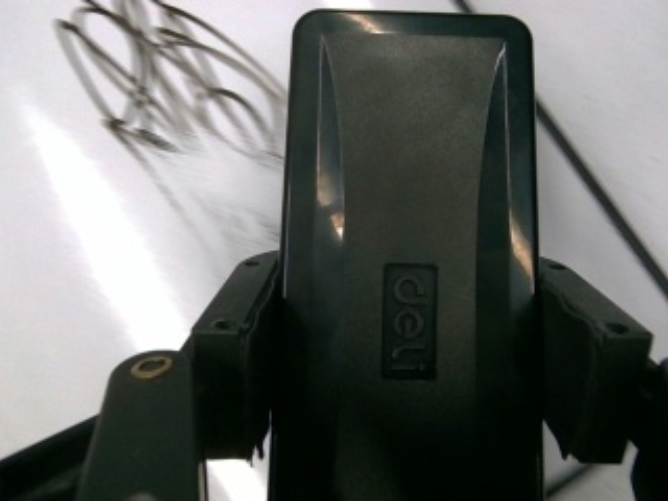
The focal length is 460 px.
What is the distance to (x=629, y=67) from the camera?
123 mm

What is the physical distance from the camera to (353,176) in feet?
0.25

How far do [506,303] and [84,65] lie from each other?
123 millimetres

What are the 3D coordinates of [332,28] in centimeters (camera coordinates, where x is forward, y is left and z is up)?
(8.1, 0.0, 4.0)

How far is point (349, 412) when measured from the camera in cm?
7.1

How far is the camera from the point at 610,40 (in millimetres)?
124

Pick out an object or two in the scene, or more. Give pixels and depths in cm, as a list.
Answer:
- scribble [172,72]: 12.3 cm
- eraser [410,259]: 7.4 cm

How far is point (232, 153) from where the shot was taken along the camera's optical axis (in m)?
0.12

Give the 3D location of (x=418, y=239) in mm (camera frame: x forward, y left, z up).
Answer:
(74, -14, 2)

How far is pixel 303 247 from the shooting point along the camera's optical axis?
7.6 cm

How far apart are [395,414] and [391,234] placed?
28 mm

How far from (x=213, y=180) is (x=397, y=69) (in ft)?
0.19

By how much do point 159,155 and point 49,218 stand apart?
32 mm

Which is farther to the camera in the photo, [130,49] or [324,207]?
[130,49]

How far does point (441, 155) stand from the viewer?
76mm

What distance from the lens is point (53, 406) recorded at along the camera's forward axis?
0.11 m
